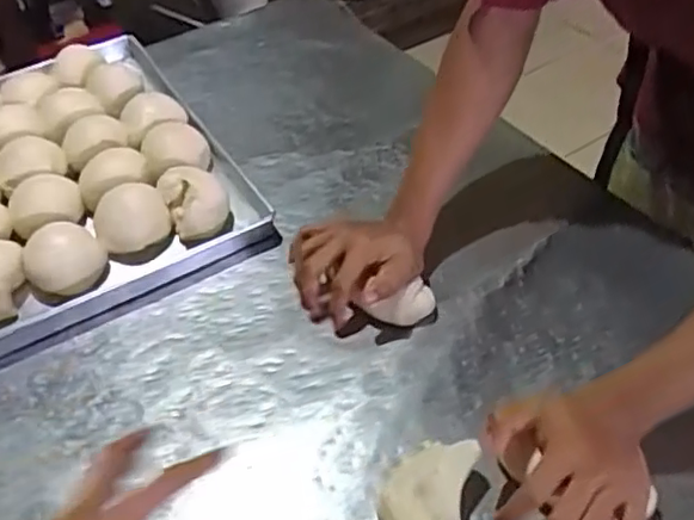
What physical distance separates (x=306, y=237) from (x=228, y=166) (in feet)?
0.62

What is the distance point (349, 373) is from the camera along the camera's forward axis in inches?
25.71

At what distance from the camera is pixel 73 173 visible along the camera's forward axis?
82.8 centimetres

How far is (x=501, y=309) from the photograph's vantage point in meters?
0.70

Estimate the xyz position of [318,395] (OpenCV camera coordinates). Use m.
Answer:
(-0.025, 0.120, 0.638)

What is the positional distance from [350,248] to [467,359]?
15.7 cm

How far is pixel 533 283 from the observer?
2.364 feet

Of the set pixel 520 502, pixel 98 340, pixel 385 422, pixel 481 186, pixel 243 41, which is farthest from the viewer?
pixel 243 41

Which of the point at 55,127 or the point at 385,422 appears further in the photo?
the point at 55,127

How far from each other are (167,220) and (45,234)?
121 millimetres

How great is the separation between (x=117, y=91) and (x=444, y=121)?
0.45m

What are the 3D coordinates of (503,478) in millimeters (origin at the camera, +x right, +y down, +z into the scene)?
(126, 176, 577)

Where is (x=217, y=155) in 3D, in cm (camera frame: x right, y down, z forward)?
(-15.3, -12.4, 85.3)

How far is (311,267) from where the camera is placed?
0.68 m

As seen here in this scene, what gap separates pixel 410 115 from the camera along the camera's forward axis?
909 millimetres

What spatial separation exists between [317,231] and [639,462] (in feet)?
1.16

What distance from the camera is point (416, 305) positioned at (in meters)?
0.68

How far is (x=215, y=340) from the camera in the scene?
2.276 ft

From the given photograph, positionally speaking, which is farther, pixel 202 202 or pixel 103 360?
pixel 202 202

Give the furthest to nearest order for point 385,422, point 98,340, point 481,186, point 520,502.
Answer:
point 481,186, point 98,340, point 385,422, point 520,502

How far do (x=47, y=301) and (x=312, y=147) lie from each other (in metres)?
0.35

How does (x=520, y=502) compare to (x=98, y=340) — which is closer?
(x=520, y=502)

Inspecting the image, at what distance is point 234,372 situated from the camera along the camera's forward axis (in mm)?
663
